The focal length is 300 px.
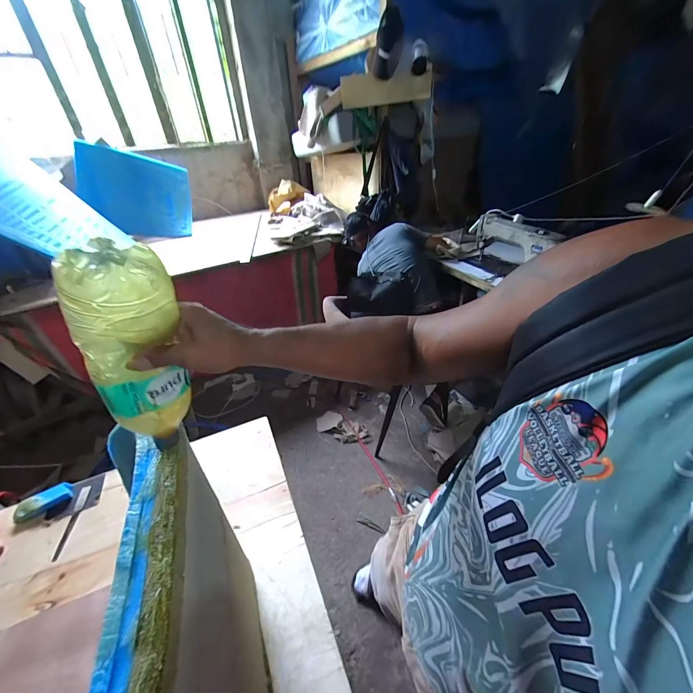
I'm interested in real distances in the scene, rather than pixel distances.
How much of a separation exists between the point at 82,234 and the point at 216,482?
1.785m

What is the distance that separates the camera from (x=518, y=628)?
0.224m

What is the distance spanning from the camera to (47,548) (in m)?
0.816

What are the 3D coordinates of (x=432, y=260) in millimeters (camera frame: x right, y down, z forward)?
(463, -463, 1618)

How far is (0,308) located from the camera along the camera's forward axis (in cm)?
138.9

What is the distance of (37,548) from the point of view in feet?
2.684

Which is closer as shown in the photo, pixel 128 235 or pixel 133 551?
pixel 133 551

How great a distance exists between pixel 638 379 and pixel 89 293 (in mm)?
371

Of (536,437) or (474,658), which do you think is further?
(474,658)

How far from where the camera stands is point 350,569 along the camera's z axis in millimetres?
1192

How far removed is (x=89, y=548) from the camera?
0.811 meters

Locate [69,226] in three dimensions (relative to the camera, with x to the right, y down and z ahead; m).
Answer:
(-1.606, -0.695, 1.744)

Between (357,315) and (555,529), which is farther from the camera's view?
(357,315)

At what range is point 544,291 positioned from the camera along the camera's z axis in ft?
0.734

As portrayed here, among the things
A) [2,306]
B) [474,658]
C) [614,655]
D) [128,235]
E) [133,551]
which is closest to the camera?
[614,655]

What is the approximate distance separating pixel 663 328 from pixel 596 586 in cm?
15.1

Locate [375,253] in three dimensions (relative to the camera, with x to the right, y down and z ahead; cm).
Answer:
(16.0, -51.6, 167.6)

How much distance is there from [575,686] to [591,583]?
0.068 metres

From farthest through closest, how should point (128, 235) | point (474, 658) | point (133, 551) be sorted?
1. point (128, 235)
2. point (133, 551)
3. point (474, 658)

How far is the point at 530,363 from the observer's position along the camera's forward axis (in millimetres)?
223

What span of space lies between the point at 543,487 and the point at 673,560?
0.063m

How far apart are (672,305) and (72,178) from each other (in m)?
2.838

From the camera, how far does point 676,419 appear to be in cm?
14.7
